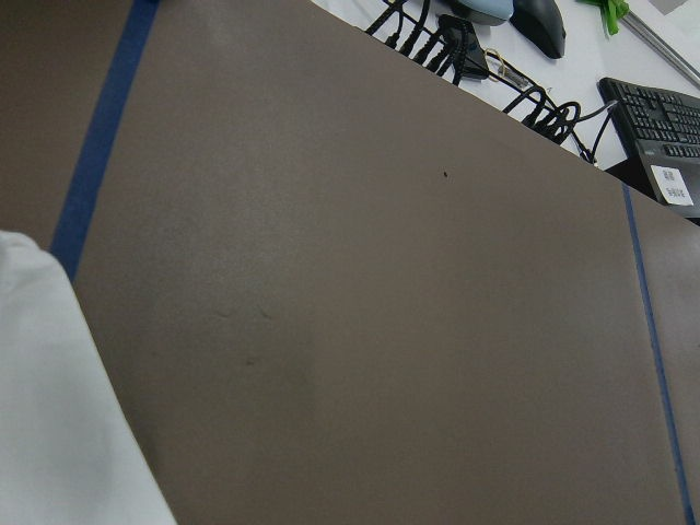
Q1. Please tell me the depth of point (604, 337) as seen from the camera. Use m. Roughly is fine. Answer in a sentence.
A1. The camera is 0.36 m from point (604, 337).

Q2. Is point (296, 341) further away from the camera than point (398, 220)?
A2. No

Q3. What is the depth value of point (72, 303) in m? Roughly is fine. Tell me briefly.
A3. 0.18 m, roughly.

